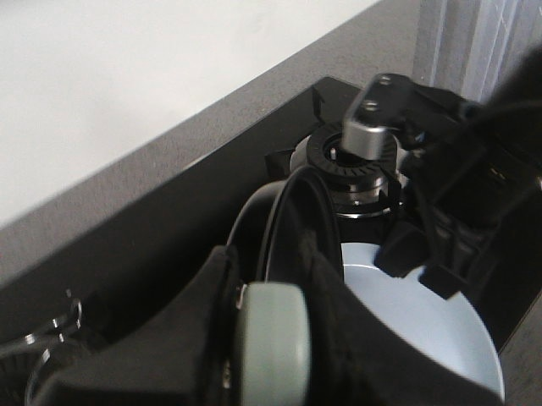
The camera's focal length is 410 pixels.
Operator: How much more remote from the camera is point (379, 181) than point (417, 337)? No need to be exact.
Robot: 0.15 metres
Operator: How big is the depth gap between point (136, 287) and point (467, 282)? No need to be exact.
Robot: 0.21 metres
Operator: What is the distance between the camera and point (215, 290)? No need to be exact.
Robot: 0.09 metres
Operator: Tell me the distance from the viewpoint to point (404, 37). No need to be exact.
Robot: 0.77 metres
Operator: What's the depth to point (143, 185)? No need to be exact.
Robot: 0.57 metres
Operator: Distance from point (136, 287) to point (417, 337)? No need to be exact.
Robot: 0.28 metres
